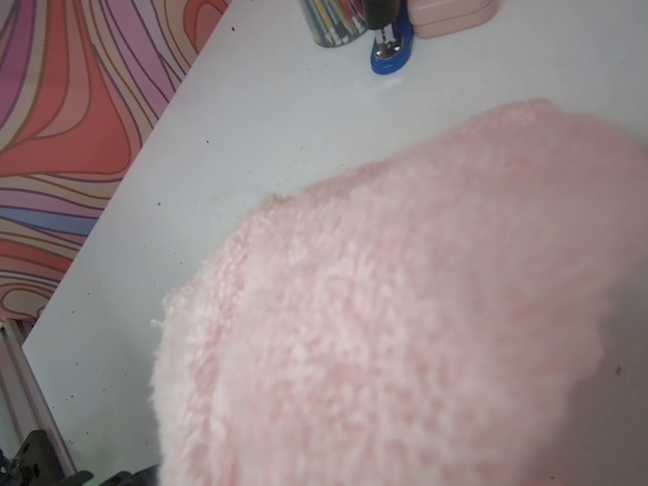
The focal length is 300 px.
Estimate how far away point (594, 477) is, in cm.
14.8
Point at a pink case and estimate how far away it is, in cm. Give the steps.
Location: (451, 17)
Edge pixels: (409, 17), (492, 17)
Size in the image = 492 - 409 = 83 px
Actual size: about 6.7 cm
Depth = focal length * actual size / size in the image = 300 * 6.7 / 83 = 24.2 cm
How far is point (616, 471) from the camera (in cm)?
14.6
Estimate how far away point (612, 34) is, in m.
0.208
